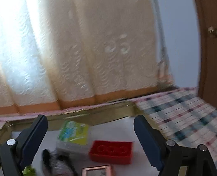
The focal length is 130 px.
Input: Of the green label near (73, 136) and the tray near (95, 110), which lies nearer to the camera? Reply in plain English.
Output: The green label is in front.
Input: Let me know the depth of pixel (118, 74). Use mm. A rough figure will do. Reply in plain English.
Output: About 347 millimeters.
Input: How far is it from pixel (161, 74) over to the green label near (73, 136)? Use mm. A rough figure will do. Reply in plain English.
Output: Looks like 363 millimeters.
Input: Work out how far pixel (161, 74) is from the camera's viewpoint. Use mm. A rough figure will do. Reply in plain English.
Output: Somewhere near 423 millimeters.
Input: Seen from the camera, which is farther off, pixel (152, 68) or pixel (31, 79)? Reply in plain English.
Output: Pixel (152, 68), by depth.
